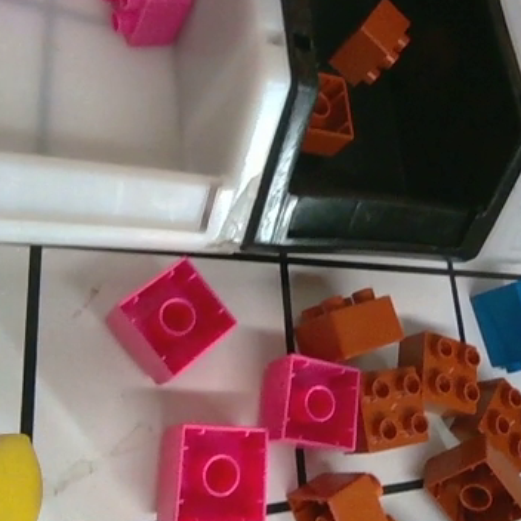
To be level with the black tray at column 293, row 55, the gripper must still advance 131 mm.
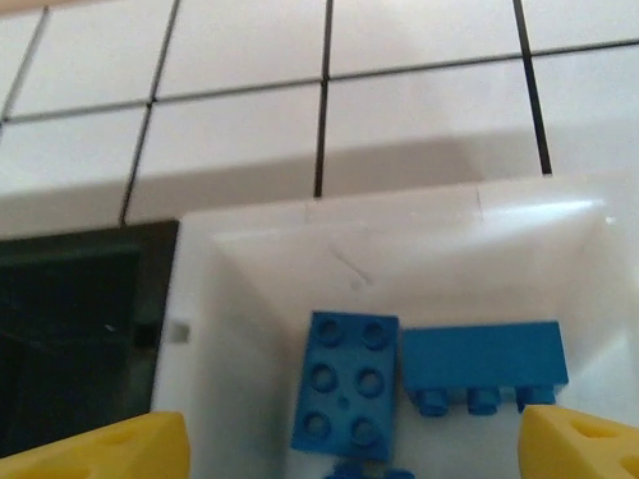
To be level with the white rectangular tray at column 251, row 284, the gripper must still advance 66 mm.
